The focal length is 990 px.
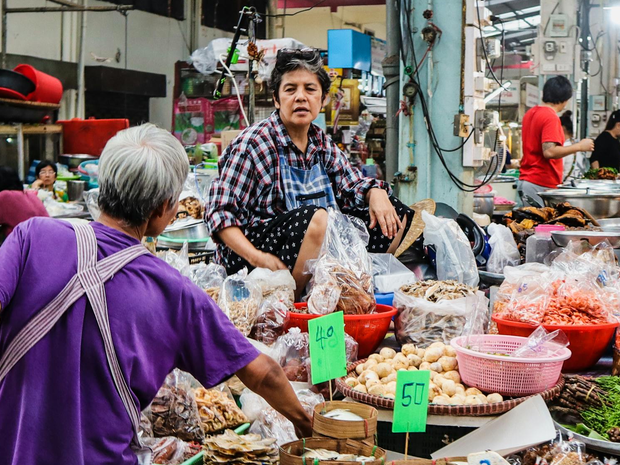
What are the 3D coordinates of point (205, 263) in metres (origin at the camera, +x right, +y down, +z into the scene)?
(-0.60, 0.18, 5.84)

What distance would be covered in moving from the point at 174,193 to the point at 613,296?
6.47 ft

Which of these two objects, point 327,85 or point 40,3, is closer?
point 327,85

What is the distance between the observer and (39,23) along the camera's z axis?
16212 mm

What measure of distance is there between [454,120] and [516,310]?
402cm

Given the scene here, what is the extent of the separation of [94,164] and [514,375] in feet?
32.8

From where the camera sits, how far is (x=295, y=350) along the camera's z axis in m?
3.61

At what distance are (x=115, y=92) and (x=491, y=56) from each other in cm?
963

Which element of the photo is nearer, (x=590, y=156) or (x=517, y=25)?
(x=590, y=156)

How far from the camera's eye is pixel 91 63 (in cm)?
1739

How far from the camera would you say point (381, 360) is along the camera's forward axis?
3.36 meters

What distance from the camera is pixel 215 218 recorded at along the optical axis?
4.41m

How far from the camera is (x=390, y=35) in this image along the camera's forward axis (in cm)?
739

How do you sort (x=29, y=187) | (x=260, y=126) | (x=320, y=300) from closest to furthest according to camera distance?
(x=320, y=300)
(x=260, y=126)
(x=29, y=187)

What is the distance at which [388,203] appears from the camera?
4458mm

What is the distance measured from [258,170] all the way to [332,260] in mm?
645

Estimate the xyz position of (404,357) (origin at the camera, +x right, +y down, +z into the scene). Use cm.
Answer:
(33, 43, 339)

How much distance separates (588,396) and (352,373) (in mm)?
832

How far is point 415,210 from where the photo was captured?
190 inches

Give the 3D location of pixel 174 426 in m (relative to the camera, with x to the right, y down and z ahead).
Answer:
(-0.42, 0.61, 3.15)

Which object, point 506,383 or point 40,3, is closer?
point 506,383

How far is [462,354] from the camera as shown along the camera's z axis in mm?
3217

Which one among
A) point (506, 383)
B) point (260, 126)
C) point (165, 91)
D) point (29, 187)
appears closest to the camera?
point (506, 383)
